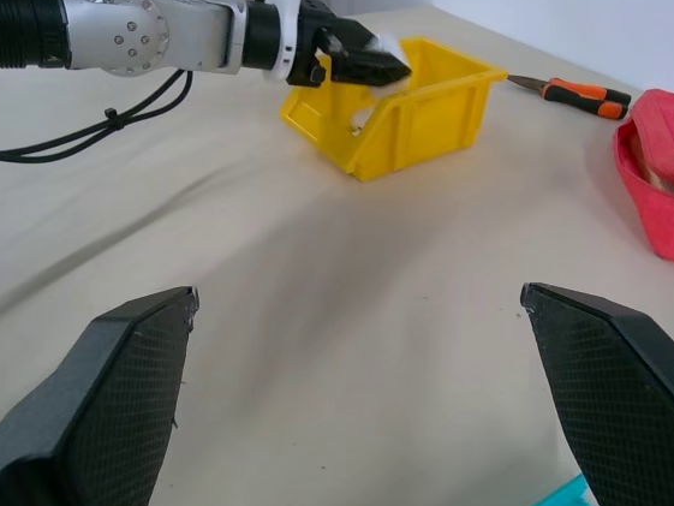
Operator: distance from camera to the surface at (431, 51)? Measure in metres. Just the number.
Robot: 0.525
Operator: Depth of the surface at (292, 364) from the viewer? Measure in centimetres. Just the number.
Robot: 27.9
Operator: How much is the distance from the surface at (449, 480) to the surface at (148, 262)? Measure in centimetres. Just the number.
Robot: 24.6
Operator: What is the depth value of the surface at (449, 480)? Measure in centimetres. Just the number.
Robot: 23.3
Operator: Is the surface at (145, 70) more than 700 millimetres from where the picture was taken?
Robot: No.
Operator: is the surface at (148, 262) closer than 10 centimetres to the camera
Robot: No.
